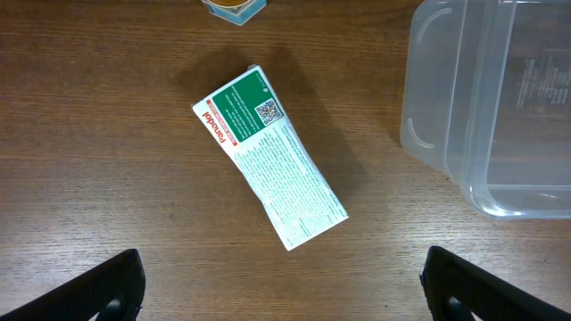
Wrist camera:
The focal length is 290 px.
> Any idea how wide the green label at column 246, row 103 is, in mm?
About 34 mm
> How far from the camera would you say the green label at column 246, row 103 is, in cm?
About 18.5 cm
